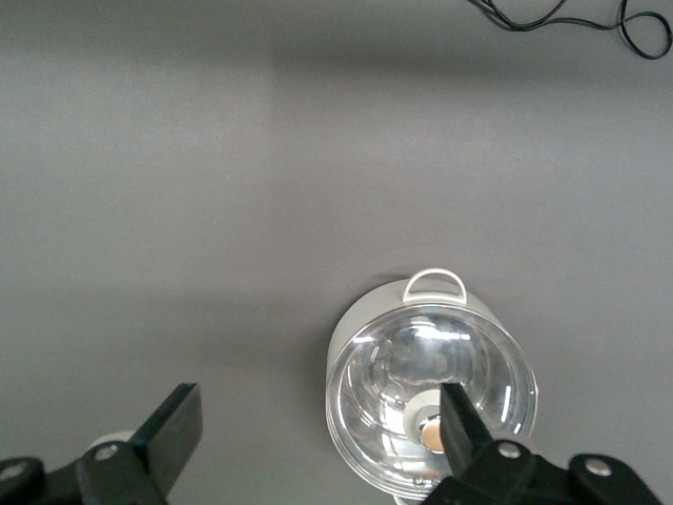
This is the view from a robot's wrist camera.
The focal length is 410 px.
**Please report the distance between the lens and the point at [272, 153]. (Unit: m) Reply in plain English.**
Looking through the camera, the point at [272, 153] is about 0.550 meters away.

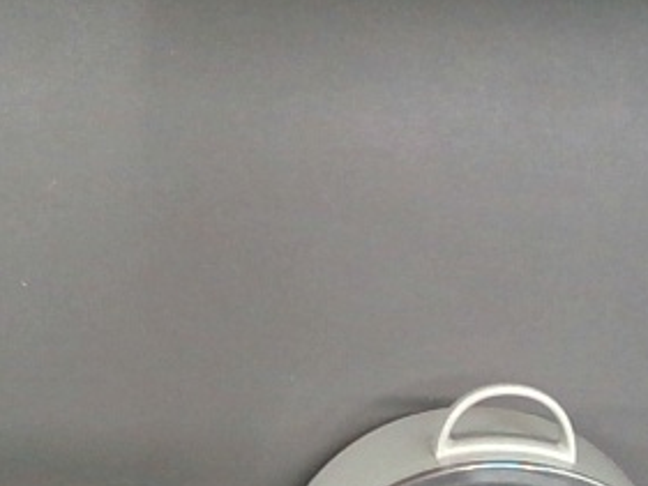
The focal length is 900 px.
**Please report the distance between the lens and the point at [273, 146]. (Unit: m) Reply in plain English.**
Looking through the camera, the point at [273, 146] is about 0.561 meters away.

